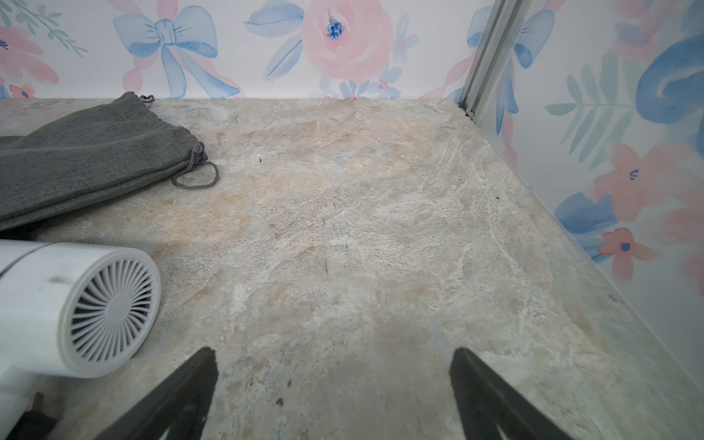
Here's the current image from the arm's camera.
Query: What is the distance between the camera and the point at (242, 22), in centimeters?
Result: 33.8 centimeters
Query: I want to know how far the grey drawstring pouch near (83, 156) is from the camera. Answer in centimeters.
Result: 24.5 centimeters
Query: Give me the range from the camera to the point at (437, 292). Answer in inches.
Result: 8.4 inches
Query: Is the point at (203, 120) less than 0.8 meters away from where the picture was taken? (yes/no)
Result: Yes
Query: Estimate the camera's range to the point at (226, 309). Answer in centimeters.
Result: 18.5 centimeters
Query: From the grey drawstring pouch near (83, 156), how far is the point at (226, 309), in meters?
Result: 0.236 meters
